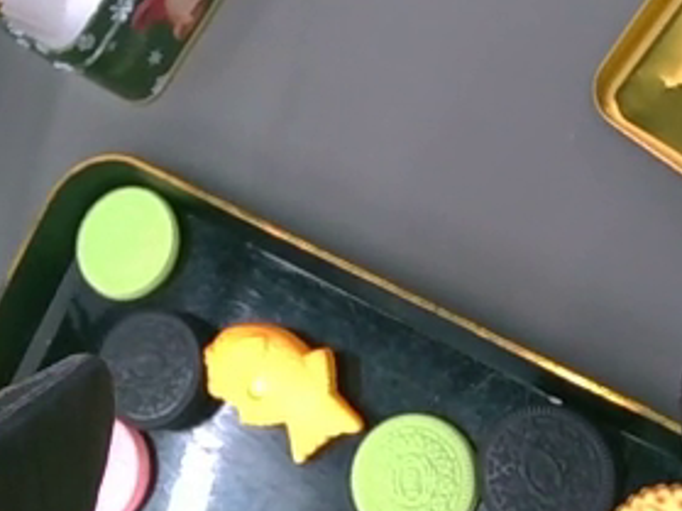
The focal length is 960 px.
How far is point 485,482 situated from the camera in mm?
311

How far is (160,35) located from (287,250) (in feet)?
0.349

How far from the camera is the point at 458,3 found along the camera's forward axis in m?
0.366

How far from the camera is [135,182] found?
394 mm

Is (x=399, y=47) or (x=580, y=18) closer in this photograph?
(x=580, y=18)

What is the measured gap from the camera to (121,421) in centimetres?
37.3

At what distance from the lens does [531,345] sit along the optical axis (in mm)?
331

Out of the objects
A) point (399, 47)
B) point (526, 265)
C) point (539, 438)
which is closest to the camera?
point (539, 438)

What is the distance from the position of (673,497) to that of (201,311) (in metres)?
0.187

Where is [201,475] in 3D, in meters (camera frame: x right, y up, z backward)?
(-0.051, -0.082, -0.362)

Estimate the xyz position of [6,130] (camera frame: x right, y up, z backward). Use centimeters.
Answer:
(-14.7, 5.5, -43.5)

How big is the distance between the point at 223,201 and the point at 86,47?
7.8 cm

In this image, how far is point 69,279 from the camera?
1.321 ft

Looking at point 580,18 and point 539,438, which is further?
point 580,18

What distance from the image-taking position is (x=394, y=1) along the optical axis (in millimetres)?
376

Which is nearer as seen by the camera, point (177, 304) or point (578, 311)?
point (578, 311)

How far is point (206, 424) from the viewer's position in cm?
36.5

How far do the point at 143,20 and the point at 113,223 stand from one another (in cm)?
8.1

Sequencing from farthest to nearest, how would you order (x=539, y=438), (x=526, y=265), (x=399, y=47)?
(x=399, y=47), (x=526, y=265), (x=539, y=438)

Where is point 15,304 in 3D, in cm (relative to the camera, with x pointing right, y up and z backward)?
(-12.9, -2.0, -39.4)

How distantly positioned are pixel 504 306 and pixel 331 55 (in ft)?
0.409

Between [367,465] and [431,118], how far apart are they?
130 mm

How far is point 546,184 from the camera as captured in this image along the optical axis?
34.0cm
